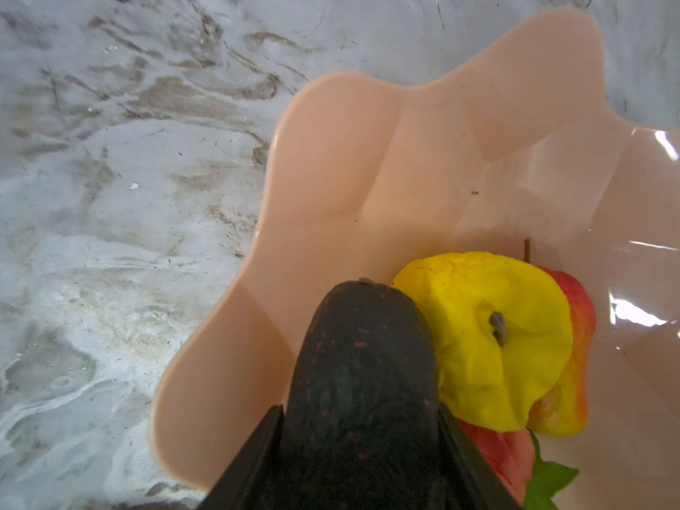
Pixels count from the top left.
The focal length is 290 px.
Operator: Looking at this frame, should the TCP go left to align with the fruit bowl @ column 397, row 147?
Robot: no
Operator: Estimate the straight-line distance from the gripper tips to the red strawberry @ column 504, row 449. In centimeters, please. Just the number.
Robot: 6.6
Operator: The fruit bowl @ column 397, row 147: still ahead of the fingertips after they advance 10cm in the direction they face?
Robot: no
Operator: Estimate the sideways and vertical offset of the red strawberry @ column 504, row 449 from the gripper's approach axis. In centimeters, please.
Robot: 5.9 right, 2.8 down
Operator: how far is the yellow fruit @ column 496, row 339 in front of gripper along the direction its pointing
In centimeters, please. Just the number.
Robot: 1.5
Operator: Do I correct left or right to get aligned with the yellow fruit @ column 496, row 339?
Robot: right
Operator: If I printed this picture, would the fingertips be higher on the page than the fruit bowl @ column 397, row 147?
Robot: no
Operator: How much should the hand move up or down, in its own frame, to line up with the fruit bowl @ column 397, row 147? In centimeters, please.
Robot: 7.1 up
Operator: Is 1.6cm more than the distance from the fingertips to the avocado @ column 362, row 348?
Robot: no
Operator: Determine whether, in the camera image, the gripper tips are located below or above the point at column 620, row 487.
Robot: above
